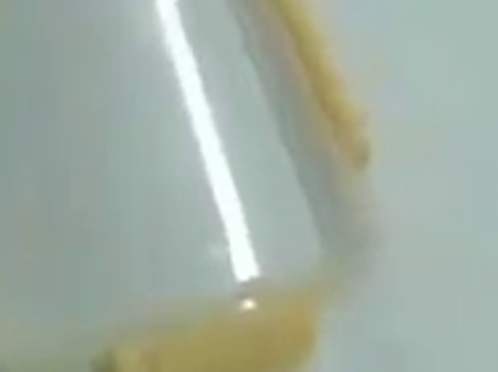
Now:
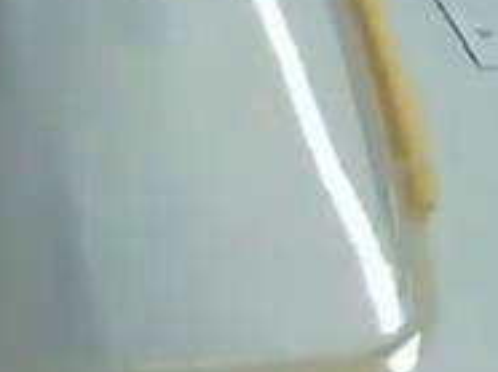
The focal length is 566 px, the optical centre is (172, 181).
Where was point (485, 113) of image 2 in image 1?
out of view
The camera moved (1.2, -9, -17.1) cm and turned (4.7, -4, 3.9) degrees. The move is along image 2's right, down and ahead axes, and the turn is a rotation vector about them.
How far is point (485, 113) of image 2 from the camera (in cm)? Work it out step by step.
Match in image 1: out of view, so can't triangulate
Estimated depth ≈ 48.2 cm
